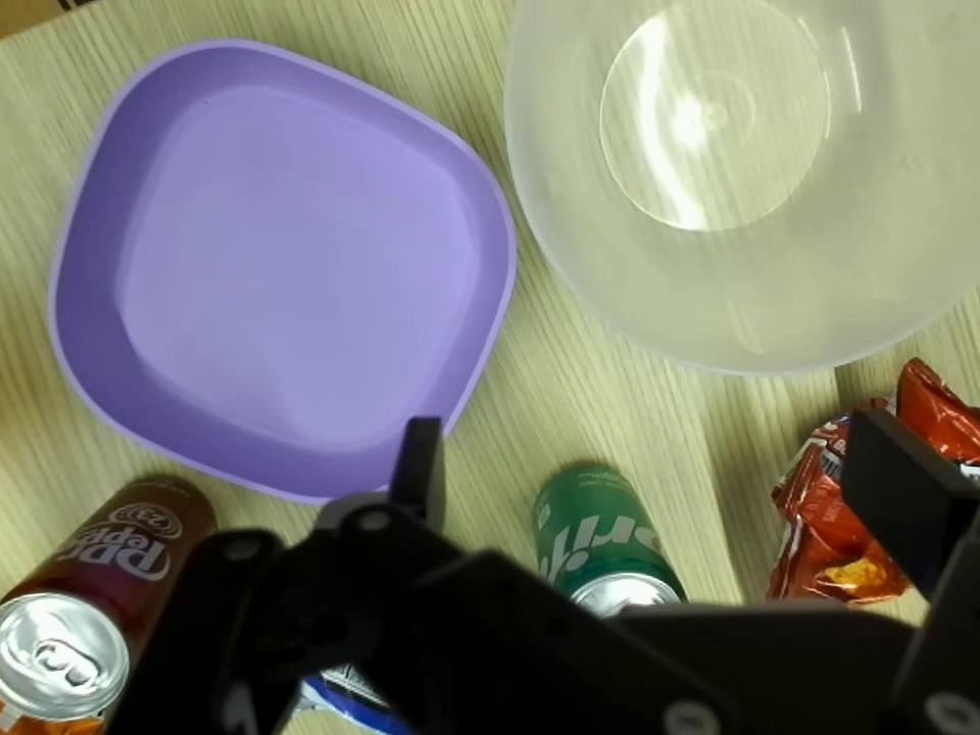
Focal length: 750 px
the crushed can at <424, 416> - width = Not in the image
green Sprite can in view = Yes
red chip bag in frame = Yes
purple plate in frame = Yes
